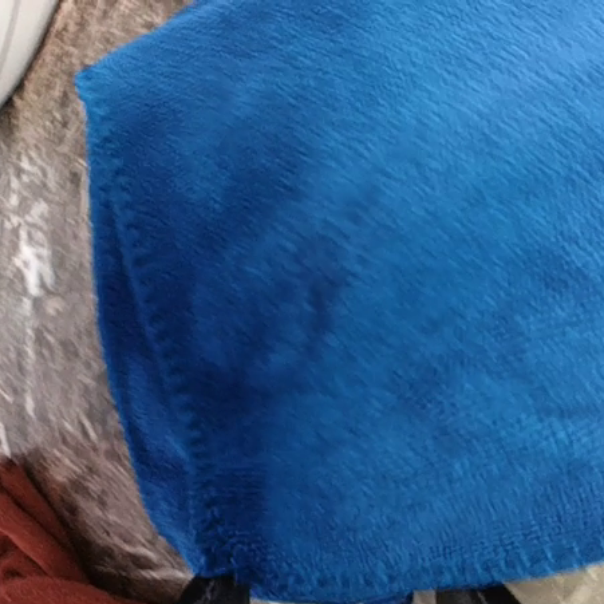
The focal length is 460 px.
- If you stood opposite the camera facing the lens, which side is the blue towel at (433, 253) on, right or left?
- left
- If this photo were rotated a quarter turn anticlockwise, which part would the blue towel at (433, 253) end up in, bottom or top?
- top
